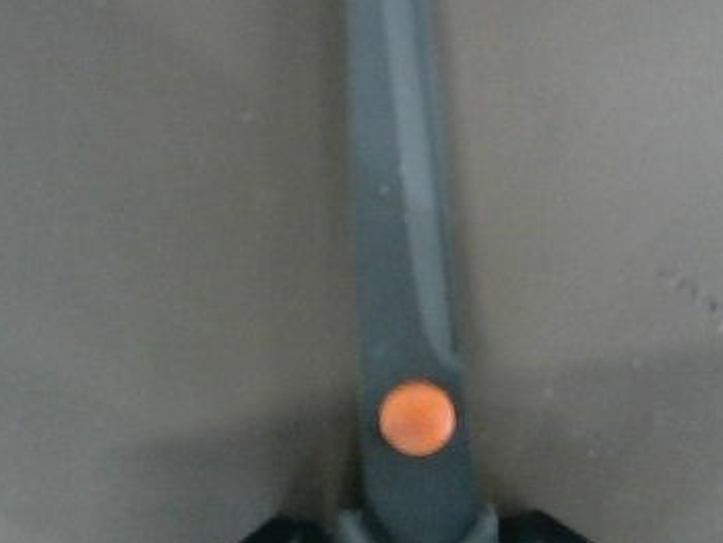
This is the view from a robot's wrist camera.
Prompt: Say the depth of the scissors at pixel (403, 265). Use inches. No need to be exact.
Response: about 5 inches

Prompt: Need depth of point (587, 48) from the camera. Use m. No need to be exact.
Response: about 0.13 meters

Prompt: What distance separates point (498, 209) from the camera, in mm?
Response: about 136 millimeters

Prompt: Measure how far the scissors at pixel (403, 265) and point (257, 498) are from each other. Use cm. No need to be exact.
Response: about 4 centimeters

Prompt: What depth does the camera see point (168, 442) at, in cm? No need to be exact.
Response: about 14 centimeters

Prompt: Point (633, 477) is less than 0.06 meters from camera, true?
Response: no

